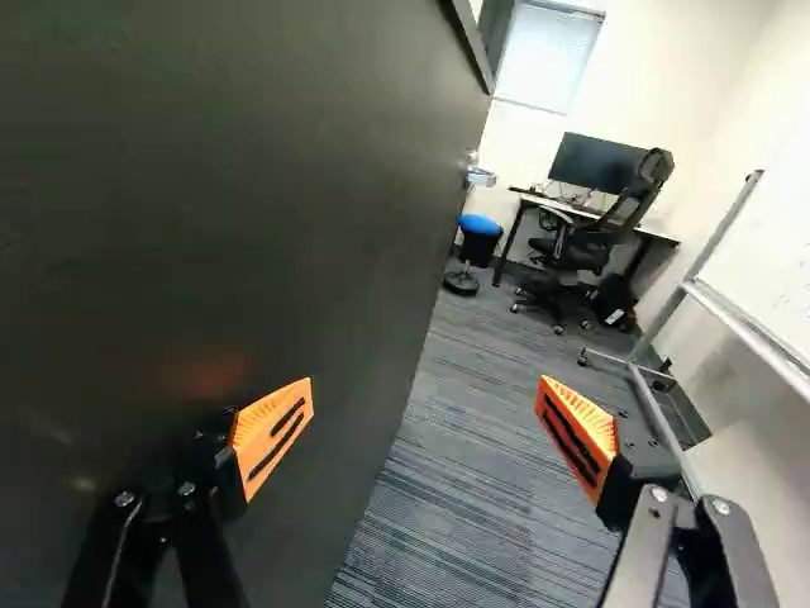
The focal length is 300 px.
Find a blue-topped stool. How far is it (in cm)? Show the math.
Position in the image: (482, 233)
Endpoints: (462, 294), (483, 215)
Apparent size = sqrt((483 - 462)**2 + (294 - 215)**2) = 82 px
Real size ~ 61.0 cm
Depth = focal length * real size / apparent size = 300 * 61.0 / 82 = 223.2 cm
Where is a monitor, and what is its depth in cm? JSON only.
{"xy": [603, 165], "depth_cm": 233.7}
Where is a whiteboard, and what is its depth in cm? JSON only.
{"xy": [757, 266], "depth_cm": 119.2}
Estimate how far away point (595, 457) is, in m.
0.12
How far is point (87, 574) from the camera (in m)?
0.08
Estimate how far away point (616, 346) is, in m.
2.25
